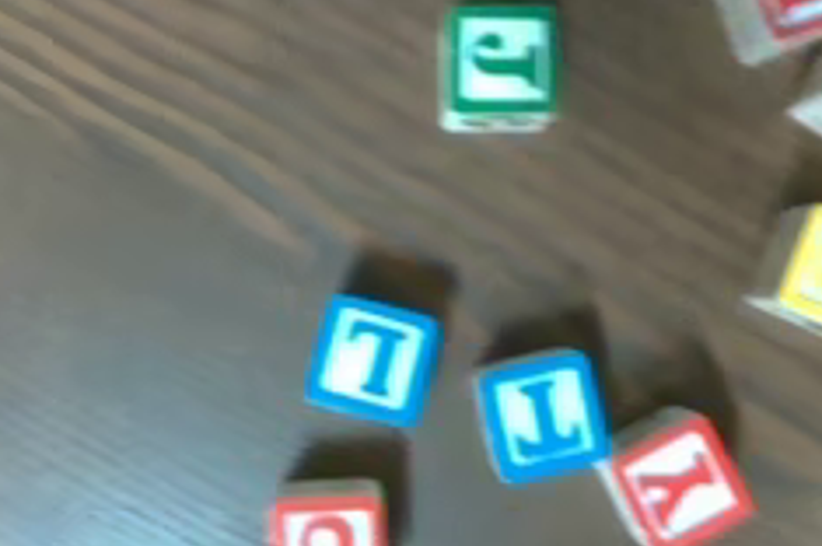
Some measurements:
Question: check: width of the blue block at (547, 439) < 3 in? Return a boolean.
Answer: True

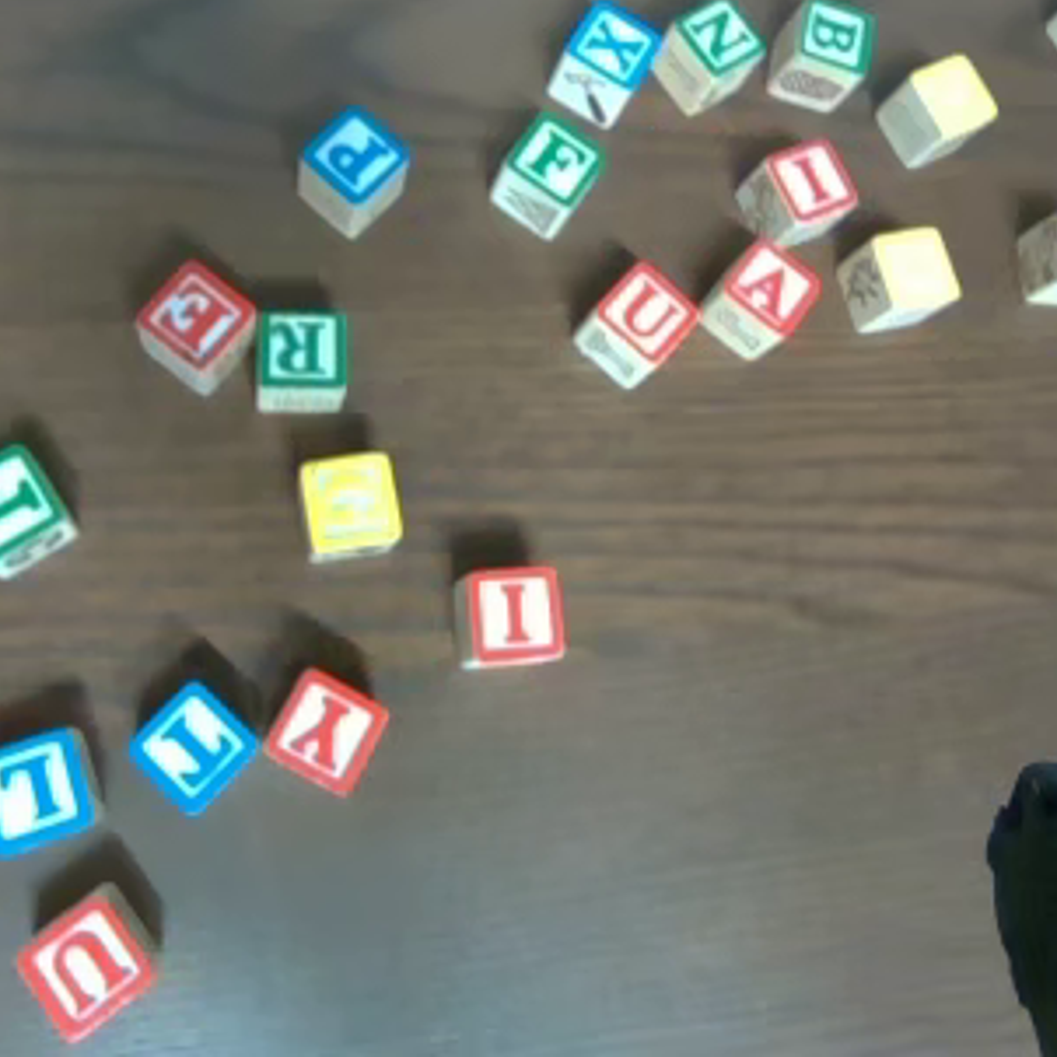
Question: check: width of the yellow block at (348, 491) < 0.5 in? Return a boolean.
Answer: False

